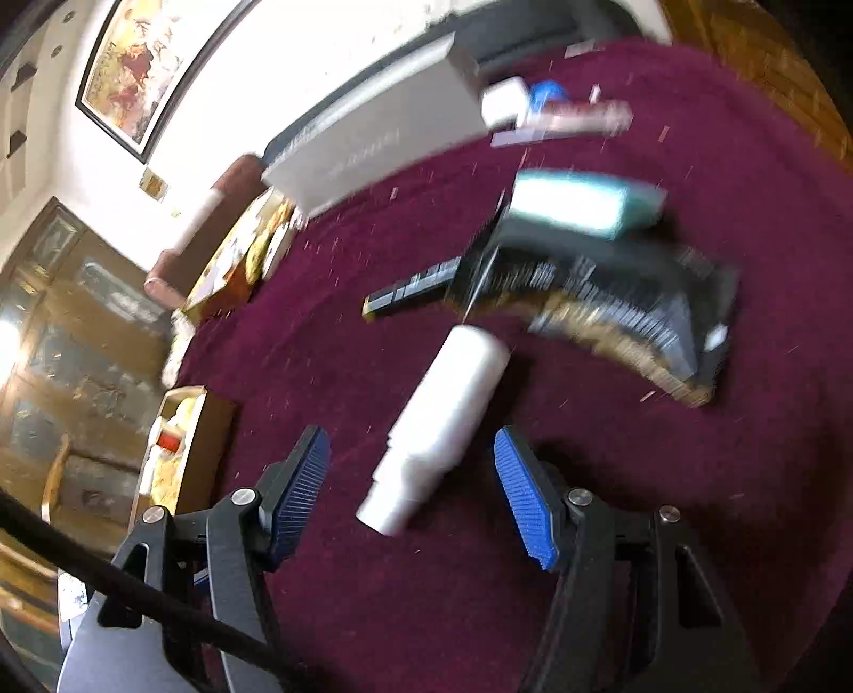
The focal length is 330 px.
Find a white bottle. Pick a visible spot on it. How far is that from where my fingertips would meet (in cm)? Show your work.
Where the fingertips would meet: pixel (413, 441), depth ≈ 12.9 cm
White bottle: pixel (440, 427), depth ≈ 12.8 cm
Forward = object depth - fingertip depth = 12.8 - 12.9 = -0.1 cm
Right of the fingertips ≈ 1.1 cm
Down from the fingertips ≈ -0.6 cm
Distance = √(forward² + right² + down²) = √((-0.1)² + 1.1² + (-0.6)²) = 1.3 cm
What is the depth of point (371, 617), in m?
0.122
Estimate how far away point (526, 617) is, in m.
0.090
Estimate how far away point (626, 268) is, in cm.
9.5
